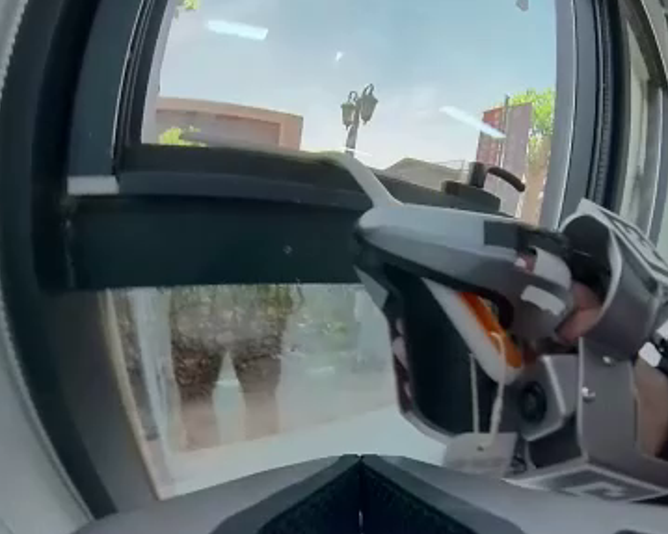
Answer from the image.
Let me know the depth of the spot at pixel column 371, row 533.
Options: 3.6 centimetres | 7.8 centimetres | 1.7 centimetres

7.8 centimetres

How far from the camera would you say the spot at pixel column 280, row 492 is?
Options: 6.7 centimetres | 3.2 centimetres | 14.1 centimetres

6.7 centimetres

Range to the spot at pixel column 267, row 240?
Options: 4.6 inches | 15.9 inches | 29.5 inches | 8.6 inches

8.6 inches

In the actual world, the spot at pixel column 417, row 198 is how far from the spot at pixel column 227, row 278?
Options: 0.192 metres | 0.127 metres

0.192 metres

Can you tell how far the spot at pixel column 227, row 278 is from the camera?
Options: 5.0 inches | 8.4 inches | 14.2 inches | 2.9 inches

8.4 inches

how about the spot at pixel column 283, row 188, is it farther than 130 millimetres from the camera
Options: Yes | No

Yes

